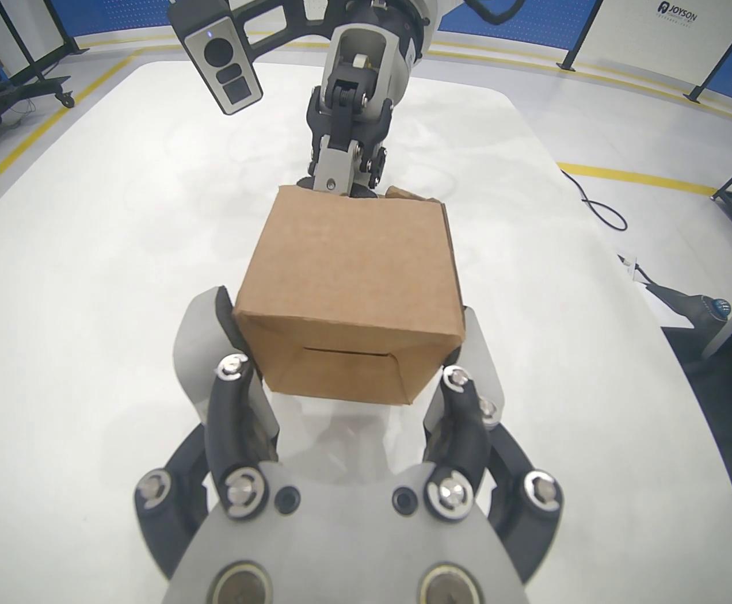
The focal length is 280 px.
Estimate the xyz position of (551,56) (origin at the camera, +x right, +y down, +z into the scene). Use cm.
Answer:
(168.2, -222.7, 240.1)

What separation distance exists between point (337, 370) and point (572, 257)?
0.247m

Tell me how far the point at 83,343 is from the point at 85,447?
0.066 meters

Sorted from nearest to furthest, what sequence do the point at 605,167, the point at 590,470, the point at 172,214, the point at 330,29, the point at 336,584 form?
the point at 336,584 → the point at 590,470 → the point at 330,29 → the point at 172,214 → the point at 605,167

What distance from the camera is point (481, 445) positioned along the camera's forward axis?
0.235 feet

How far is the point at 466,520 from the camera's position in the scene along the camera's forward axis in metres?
0.057

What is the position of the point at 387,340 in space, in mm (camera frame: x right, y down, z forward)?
(7, 13, 96)

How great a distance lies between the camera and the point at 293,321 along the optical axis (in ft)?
0.296

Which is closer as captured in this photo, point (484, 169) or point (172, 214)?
point (172, 214)

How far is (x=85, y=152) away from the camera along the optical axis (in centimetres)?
25.7

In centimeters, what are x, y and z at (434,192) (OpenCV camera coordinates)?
(6.8, -10.9, 27.7)

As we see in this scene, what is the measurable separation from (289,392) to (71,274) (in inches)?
7.63

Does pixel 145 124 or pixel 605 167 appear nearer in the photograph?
pixel 145 124

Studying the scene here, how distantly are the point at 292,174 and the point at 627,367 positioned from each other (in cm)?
32.0

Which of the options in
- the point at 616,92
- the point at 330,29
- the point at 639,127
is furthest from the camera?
the point at 616,92

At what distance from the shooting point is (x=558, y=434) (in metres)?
0.162

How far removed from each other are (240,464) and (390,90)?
0.204 meters

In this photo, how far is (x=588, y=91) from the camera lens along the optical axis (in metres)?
2.129

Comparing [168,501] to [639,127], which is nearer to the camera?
[168,501]

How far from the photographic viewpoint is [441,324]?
93 mm

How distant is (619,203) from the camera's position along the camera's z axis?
1335 mm

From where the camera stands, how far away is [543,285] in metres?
0.226

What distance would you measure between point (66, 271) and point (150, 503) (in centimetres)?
22.1
